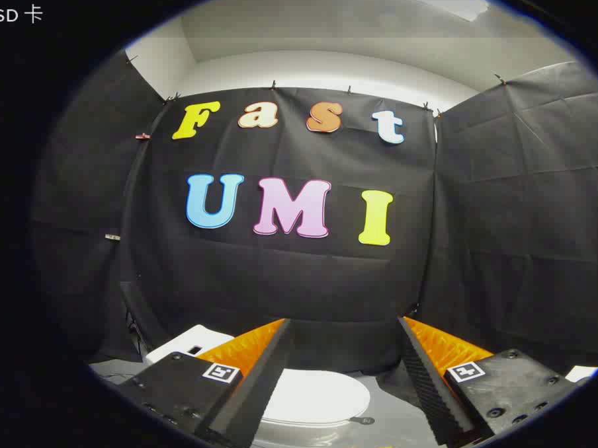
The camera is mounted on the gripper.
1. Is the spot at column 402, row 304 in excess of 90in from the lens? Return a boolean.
false
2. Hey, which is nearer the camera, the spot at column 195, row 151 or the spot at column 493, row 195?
the spot at column 493, row 195
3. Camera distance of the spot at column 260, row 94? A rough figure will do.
48in
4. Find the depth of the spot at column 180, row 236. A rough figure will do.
41in
